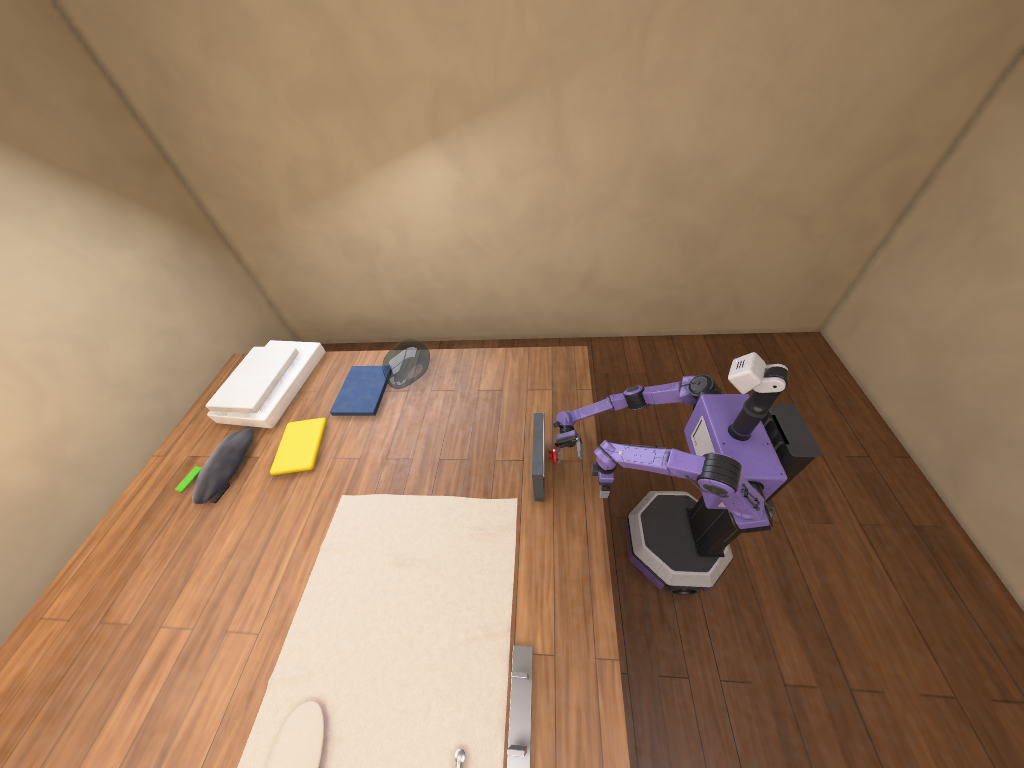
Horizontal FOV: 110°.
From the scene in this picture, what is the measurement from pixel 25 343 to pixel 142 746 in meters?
1.841

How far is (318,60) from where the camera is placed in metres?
1.949

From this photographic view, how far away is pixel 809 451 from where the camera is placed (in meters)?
1.120

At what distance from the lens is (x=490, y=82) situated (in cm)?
197.3

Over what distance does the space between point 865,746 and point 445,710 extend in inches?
70.66

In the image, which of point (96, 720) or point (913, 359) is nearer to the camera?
point (96, 720)

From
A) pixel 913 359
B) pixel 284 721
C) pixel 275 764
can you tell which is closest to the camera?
pixel 275 764

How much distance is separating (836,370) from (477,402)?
9.262ft

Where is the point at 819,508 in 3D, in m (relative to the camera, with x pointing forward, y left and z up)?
(2.165, -1.830, -0.741)

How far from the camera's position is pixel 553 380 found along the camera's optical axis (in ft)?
6.839

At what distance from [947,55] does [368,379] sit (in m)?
3.408

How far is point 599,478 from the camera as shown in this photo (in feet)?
4.106

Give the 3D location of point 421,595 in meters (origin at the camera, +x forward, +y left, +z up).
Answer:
(1.422, 0.354, -0.827)

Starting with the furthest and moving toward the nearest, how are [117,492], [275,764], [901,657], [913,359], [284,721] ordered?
[913,359] → [117,492] → [901,657] → [284,721] → [275,764]

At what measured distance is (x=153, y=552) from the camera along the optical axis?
1.634 m

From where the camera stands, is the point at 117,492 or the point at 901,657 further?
the point at 117,492

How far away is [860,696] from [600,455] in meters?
1.786

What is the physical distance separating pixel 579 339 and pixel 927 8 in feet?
8.091

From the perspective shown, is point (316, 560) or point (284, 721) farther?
point (316, 560)

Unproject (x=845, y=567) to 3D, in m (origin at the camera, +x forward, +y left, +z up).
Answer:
(1.956, -1.794, -0.987)

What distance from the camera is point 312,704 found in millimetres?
1217

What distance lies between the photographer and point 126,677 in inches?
52.52

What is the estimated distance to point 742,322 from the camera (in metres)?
3.075
